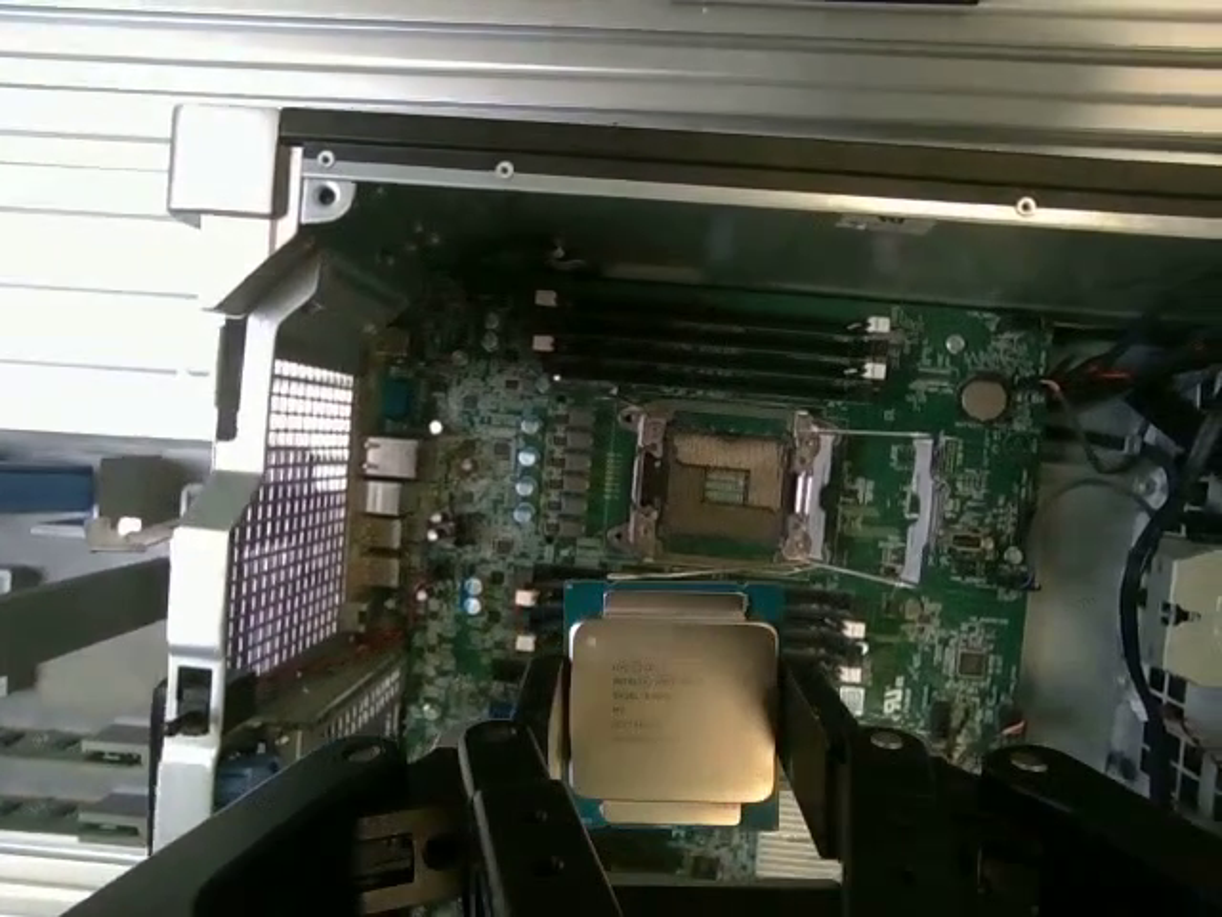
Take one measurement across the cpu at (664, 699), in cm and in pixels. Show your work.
True span ~ 4.5 cm
Endpoints: (662, 823), (667, 581)
Apparent span = sqrt((667 - 662)**2 + (823 - 581)**2) = 242 px
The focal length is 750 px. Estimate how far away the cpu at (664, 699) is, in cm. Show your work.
Depth = focal length * true span / apparent span = 750 * 4.5 / 242 = 13.9 cm
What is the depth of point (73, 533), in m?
0.378
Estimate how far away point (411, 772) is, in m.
0.103
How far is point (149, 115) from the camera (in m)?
0.386
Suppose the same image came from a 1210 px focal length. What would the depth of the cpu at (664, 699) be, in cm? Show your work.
Depth = focal length * true span / apparent span = 1210 * 4.5 / 242 = 22.5 cm
